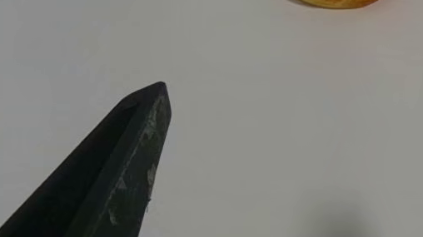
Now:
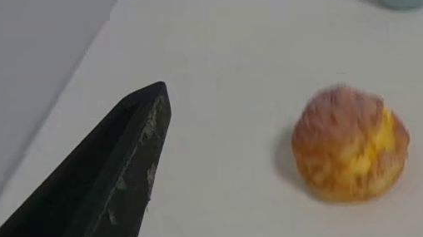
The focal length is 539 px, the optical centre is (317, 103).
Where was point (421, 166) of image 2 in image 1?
out of view
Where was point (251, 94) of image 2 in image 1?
out of view
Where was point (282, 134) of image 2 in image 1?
out of view
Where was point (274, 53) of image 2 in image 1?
out of view
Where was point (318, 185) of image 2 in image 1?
out of view
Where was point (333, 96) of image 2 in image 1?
out of view
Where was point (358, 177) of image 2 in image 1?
out of view
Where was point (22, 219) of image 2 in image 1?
on the gripper
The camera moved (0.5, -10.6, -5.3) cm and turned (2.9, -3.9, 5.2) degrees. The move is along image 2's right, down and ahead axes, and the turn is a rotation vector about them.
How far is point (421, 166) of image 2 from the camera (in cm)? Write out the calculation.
Match in image 1: out of view, so can't triangulate
Depth by eye ≈ 38.1 cm
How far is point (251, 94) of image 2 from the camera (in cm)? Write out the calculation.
Match in image 1: out of view, so can't triangulate
Depth by eye ≈ 44.7 cm
